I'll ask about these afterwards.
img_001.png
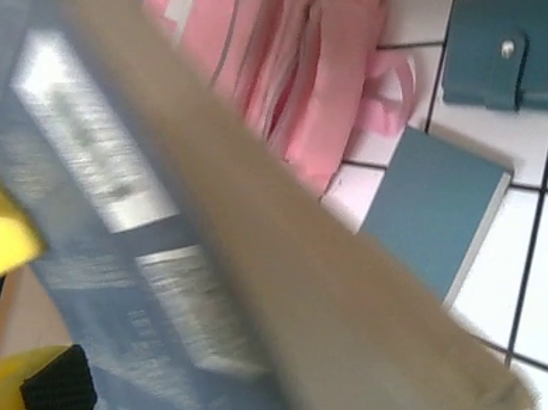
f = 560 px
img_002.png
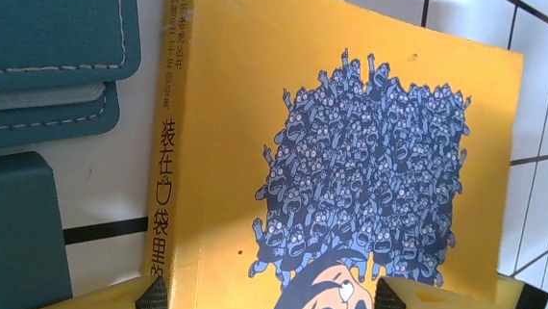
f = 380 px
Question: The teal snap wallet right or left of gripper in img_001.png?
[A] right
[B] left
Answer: A

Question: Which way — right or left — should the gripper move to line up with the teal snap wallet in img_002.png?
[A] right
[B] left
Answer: B

